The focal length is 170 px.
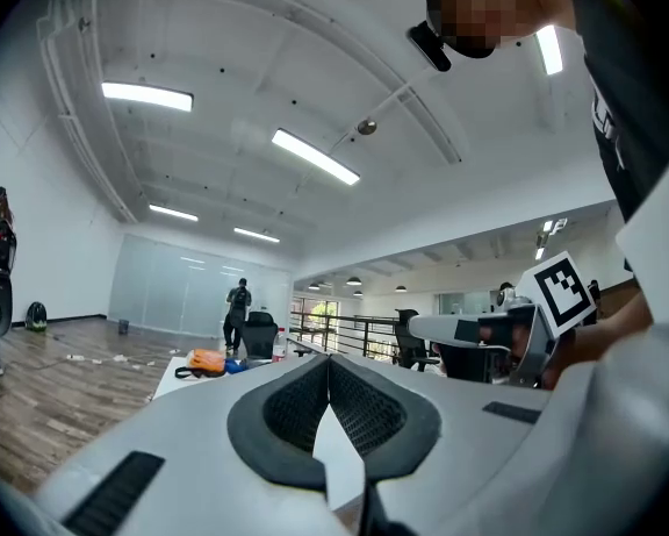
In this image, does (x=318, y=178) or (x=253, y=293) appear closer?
(x=318, y=178)

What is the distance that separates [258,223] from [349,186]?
10.835ft

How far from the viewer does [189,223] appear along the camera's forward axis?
4414mm

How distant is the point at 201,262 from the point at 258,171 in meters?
3.23

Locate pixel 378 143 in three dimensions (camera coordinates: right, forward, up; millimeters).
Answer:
(740, 2542, 2085)

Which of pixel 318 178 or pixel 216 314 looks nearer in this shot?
pixel 318 178

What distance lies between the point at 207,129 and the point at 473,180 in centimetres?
448.8

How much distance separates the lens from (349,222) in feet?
14.31

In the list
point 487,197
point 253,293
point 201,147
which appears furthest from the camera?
point 253,293

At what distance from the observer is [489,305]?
510.3 cm

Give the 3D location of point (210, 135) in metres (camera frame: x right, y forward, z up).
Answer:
(-2.253, 2.339, 2.449)

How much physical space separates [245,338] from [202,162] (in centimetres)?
386.8

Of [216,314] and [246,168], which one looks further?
[216,314]

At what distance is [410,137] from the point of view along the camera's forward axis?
90.66 inches

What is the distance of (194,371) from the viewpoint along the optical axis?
0.54 metres

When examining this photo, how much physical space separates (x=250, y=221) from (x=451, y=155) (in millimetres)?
5553

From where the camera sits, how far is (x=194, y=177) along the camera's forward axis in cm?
334.0

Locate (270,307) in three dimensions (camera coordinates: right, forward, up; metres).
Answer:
(-2.138, 5.528, -1.319)

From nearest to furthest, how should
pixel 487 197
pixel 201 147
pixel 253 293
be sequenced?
pixel 487 197 → pixel 201 147 → pixel 253 293

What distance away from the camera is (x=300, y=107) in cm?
201.8

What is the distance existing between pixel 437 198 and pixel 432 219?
14.79 inches

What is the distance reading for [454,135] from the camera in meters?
1.96

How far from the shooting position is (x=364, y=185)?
3589 millimetres
